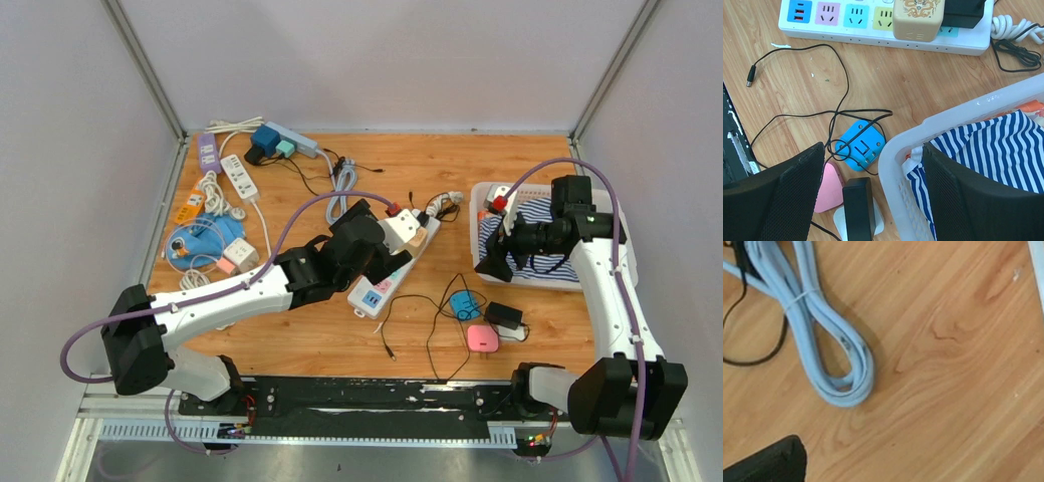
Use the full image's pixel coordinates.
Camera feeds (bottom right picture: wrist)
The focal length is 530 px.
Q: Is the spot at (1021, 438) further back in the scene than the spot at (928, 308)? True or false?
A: False.
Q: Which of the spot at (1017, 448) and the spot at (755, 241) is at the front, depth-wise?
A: The spot at (1017, 448).
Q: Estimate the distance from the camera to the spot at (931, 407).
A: 369 mm.
